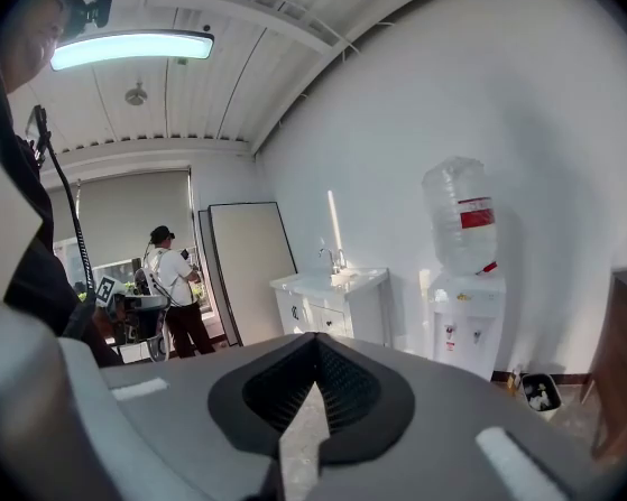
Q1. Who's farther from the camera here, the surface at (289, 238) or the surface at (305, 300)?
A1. That would be the surface at (289, 238).

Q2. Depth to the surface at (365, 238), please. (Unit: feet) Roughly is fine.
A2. The surface at (365, 238) sits about 4 ft away.

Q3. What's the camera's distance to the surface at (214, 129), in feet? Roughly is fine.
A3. 6 ft, roughly.

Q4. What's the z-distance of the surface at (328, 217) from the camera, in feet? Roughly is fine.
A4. The depth is 5 ft.

